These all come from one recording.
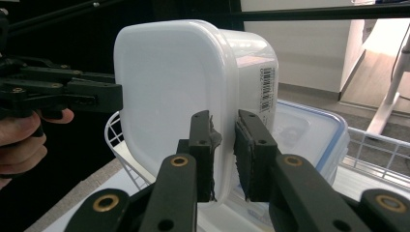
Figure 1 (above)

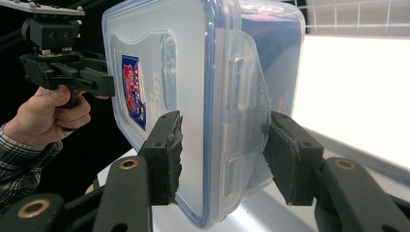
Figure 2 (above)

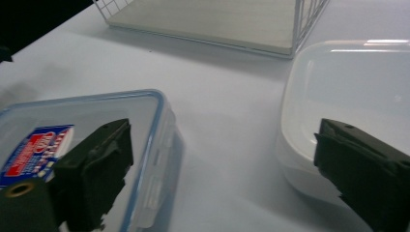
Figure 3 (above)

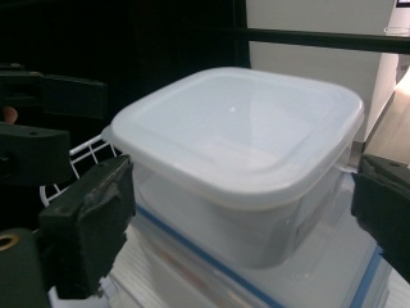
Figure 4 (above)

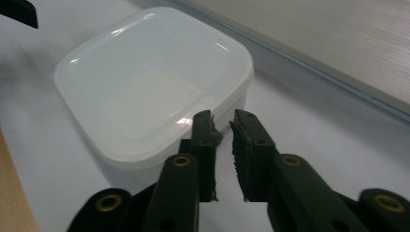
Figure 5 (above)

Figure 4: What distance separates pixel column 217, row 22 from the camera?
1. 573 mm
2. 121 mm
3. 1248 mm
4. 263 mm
3.
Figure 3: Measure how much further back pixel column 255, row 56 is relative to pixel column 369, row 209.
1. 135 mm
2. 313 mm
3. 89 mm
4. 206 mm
4.
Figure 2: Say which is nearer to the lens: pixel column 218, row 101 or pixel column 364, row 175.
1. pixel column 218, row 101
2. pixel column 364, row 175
2.
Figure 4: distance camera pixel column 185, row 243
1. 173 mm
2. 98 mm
1.
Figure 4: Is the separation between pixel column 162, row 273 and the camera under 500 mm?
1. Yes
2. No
1.
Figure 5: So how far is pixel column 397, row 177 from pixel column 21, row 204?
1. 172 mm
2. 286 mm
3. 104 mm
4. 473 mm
2.
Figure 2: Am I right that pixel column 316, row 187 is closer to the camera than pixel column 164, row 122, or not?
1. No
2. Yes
2.
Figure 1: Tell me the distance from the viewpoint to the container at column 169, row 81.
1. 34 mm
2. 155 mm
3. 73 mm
2.
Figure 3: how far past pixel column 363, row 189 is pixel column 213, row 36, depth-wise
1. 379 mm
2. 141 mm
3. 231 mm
3.
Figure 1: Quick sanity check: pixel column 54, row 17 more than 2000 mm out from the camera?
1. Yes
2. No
2.
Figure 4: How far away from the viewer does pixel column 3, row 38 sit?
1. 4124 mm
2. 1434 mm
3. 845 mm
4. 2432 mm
3.
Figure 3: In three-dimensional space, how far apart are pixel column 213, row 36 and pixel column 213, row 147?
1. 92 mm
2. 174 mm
2.
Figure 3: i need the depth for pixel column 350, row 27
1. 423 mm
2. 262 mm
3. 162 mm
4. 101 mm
2.
